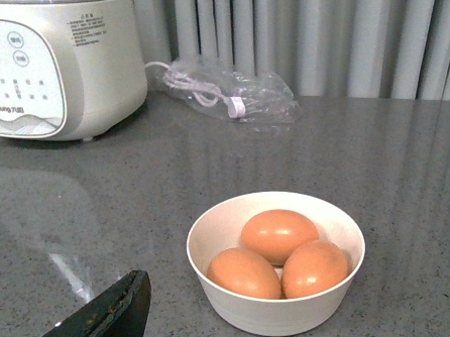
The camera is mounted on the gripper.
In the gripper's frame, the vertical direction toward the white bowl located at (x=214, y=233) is down.
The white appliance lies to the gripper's left.
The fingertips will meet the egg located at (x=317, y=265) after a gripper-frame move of 1.9 cm right, 9.5 cm down and 12.1 cm forward.
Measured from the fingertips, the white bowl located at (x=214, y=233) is 20.1 cm away.
